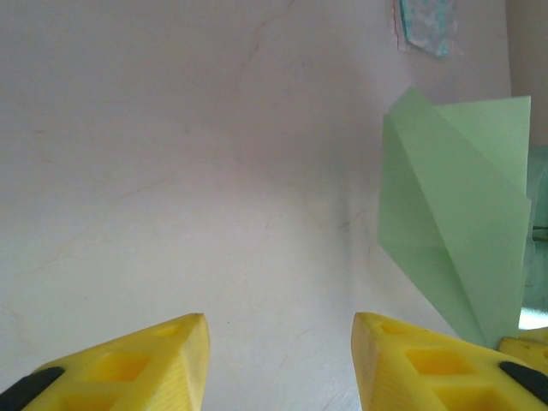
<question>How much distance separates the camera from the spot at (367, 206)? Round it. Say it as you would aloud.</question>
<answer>Thirty centimetres</answer>
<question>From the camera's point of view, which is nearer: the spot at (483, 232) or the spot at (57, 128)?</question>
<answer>The spot at (57, 128)</answer>
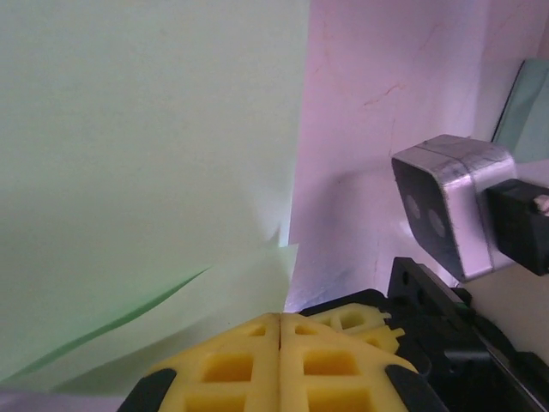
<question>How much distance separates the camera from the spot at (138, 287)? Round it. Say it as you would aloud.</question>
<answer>Nine centimetres</answer>
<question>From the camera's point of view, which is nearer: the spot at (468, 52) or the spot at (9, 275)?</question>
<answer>The spot at (9, 275)</answer>
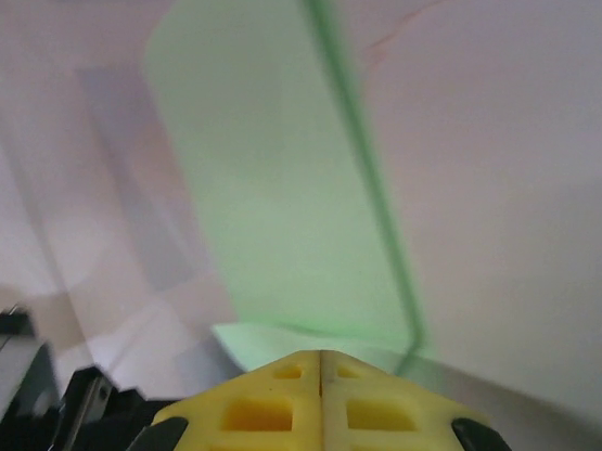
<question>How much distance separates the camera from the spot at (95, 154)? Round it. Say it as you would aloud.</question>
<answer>Twenty-eight centimetres</answer>
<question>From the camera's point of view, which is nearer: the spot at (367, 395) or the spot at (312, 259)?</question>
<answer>The spot at (367, 395)</answer>
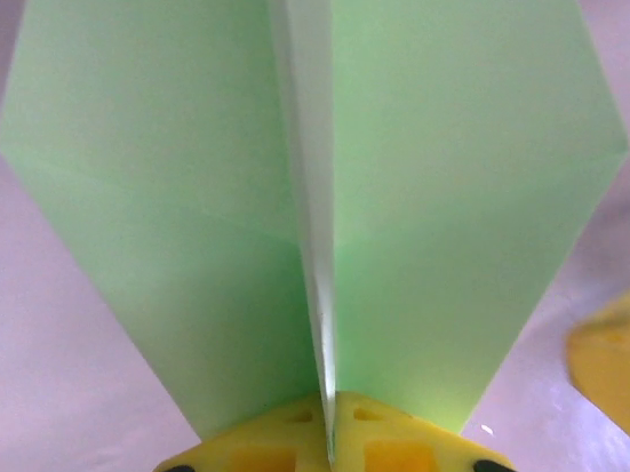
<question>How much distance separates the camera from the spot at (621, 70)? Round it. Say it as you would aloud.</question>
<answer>Eighteen centimetres</answer>
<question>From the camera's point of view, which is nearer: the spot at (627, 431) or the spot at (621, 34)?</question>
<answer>The spot at (627, 431)</answer>
